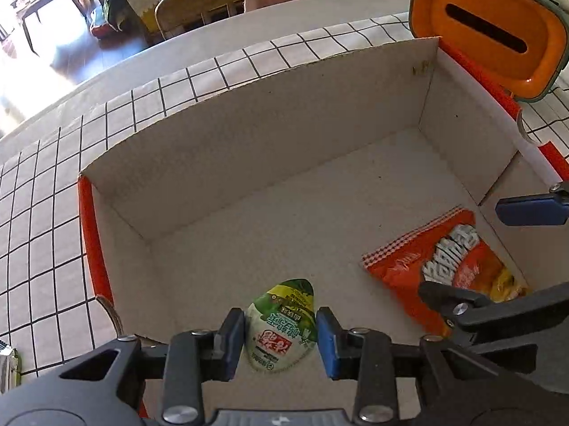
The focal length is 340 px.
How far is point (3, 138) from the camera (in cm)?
37.3
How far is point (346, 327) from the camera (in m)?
0.22
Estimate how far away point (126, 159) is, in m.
0.19
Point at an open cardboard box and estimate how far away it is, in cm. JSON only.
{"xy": [265, 149], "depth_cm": 23.4}
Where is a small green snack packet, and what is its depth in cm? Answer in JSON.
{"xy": [281, 332], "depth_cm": 13.5}
